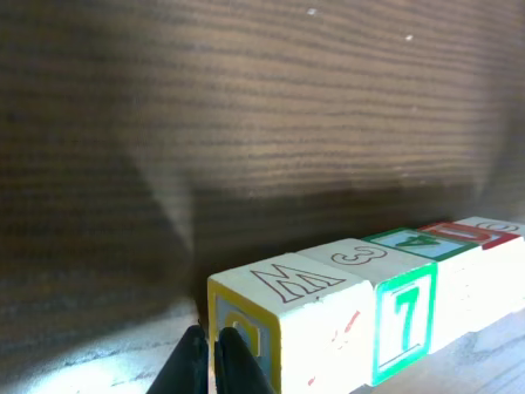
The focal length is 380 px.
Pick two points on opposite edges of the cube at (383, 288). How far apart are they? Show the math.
Physical size: about 3.7 cm
Edges: (357, 240), (421, 357)
Size in pixels = sqrt((421 - 357)^2 + (357 - 240)^2) = 133 px
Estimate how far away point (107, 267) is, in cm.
9.5
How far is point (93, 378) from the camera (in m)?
0.098
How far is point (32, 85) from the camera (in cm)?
8.0
